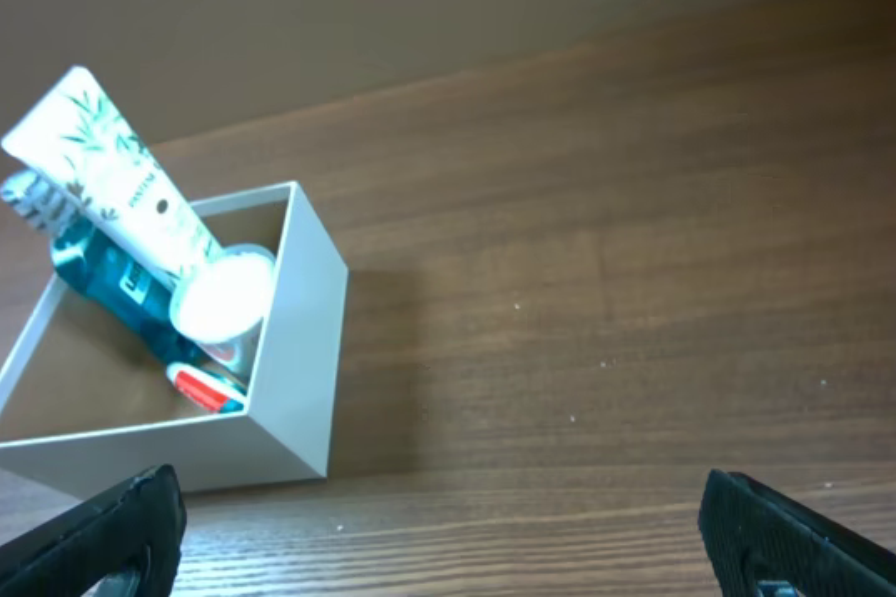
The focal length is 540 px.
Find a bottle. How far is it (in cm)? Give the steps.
Position in the image: (99, 270)
Edges: (3, 183), (197, 359)
Size in the image = √((197 − 3)² + (359 − 183)²) = 262 px
True size ≈ 17.2 cm
Distance from the camera = focal length × true size ÷ size in the image = 540 × 17.2 ÷ 262 = 35.5 cm
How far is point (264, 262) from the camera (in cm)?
37.5
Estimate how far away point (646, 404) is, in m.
0.341
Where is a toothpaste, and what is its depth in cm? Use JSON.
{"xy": [72, 139], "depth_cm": 31.1}
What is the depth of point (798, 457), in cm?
30.2
